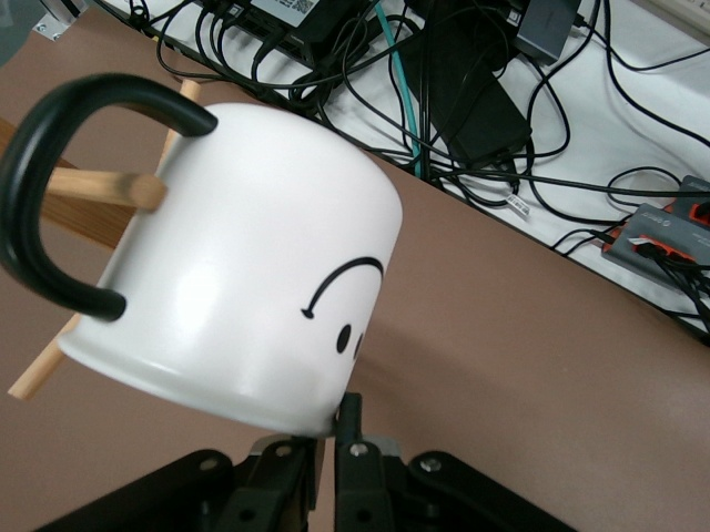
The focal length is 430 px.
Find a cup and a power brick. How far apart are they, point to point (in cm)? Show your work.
Cup: pixel (230, 305), depth ≈ 10.3 cm
Power brick: pixel (655, 226), depth ≈ 43.5 cm
Offset across the image ≈ 33.8 cm
Depth offset = 43.5 − 10.3 = 33.2 cm
Distance = √(offset across the image² + depth offset²) = √(33.8² + 33.2²) = 47.4 cm
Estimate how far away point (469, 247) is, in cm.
47.5
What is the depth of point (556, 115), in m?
0.53
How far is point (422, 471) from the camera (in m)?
0.11
